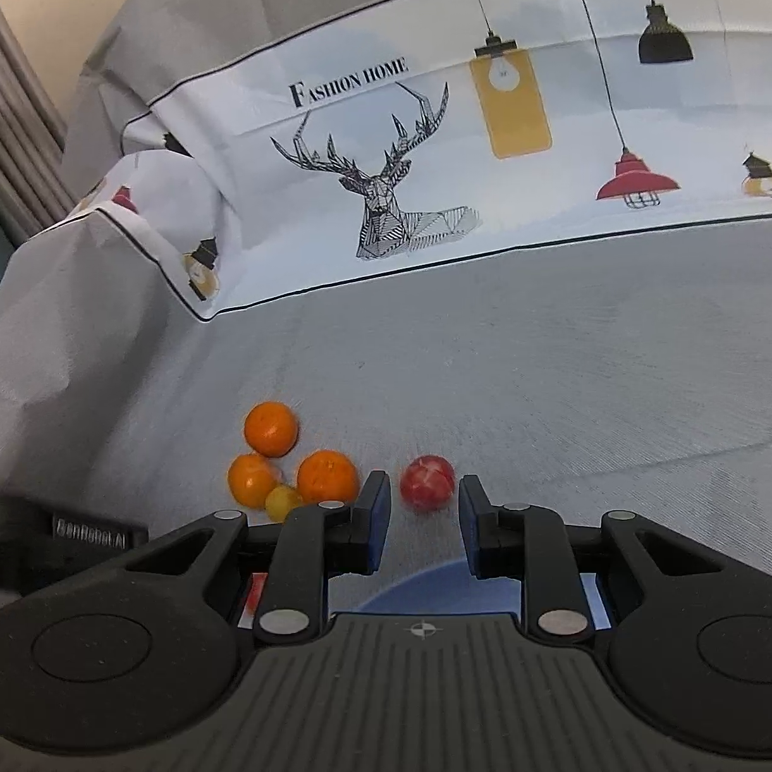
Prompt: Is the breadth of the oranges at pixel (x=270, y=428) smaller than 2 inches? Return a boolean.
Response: True

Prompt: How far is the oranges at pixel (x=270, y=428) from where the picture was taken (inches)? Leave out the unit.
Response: 12.2

